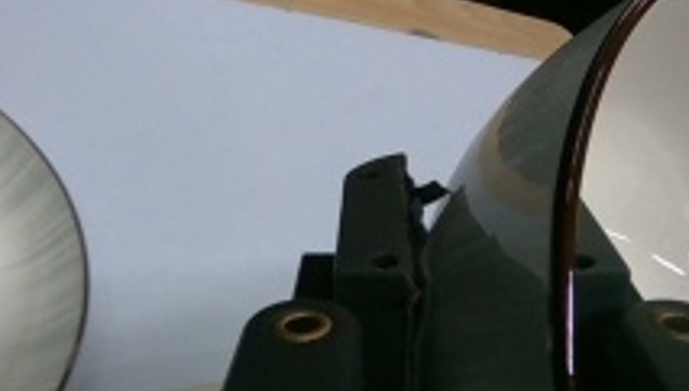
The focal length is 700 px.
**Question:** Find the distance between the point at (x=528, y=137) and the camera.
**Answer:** ~9.1 cm

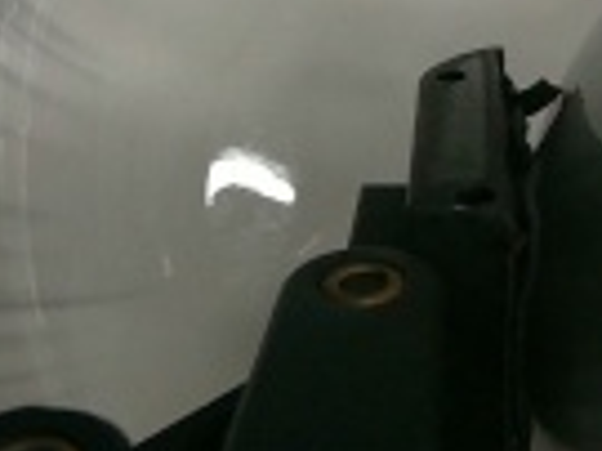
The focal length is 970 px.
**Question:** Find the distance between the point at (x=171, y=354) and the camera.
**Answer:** ~12.5 cm

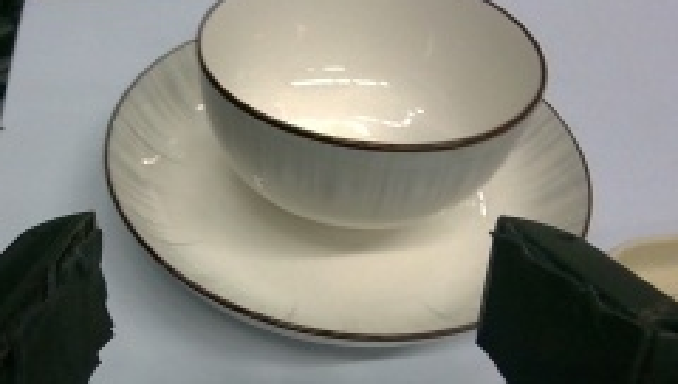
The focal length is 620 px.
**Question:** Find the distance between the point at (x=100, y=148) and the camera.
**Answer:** ~26.6 cm

